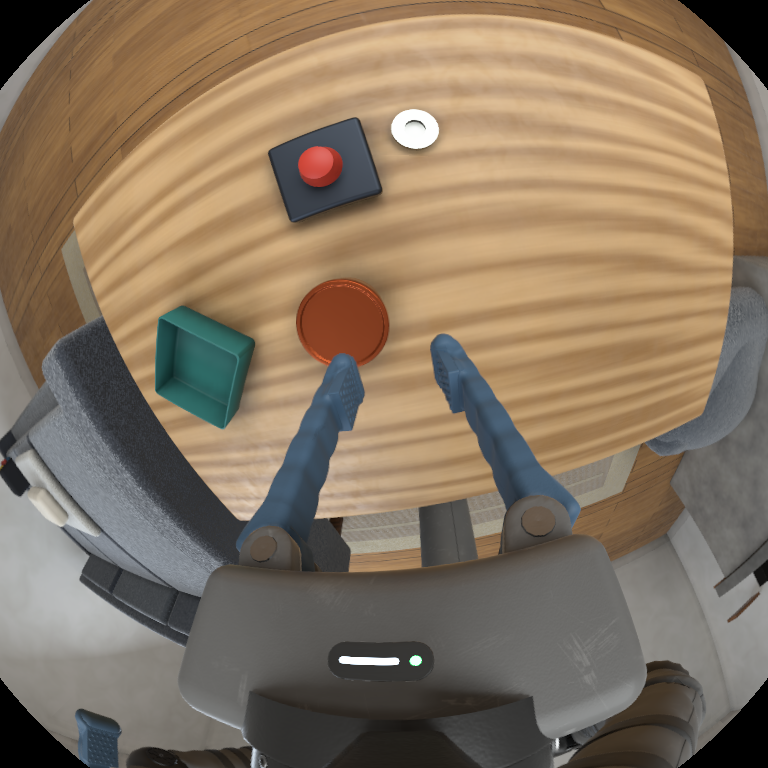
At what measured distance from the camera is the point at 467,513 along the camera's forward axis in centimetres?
73.3

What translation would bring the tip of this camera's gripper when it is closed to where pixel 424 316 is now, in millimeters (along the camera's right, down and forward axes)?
(43, -75, 178)

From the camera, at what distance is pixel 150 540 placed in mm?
691

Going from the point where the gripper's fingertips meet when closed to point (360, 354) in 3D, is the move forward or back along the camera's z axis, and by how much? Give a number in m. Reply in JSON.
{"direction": "forward", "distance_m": 0.152}

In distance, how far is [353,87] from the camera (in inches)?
8.23

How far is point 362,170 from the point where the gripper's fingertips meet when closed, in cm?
23.0

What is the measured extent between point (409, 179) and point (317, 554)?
1.360 meters

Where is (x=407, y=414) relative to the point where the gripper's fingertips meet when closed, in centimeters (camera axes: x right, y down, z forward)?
(2.8, 5.5, 25.4)

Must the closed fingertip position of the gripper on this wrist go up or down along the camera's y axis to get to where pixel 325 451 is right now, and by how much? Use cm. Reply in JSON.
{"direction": "down", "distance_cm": 4.0}

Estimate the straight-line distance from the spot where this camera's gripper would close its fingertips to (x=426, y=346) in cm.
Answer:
20.8

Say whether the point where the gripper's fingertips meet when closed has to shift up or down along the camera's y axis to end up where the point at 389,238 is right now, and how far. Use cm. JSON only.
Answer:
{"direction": "up", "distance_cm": 15.8}

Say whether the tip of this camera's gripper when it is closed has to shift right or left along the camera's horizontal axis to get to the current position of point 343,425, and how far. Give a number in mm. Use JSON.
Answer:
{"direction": "left", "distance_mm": 29}

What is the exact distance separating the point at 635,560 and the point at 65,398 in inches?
192.70

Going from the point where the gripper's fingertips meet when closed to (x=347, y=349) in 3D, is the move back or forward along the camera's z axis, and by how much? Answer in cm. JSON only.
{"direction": "forward", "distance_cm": 14.9}

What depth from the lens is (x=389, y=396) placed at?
416mm

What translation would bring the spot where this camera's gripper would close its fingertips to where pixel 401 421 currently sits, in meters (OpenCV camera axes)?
(0.019, 0.066, 0.261)

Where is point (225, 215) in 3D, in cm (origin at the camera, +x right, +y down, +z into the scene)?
(-20.1, -21.4, 28.9)

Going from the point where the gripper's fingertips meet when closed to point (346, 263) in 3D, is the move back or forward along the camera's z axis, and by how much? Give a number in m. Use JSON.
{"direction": "forward", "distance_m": 0.148}

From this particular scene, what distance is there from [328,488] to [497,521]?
1618 mm

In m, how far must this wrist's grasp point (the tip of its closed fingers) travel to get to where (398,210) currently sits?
0.220
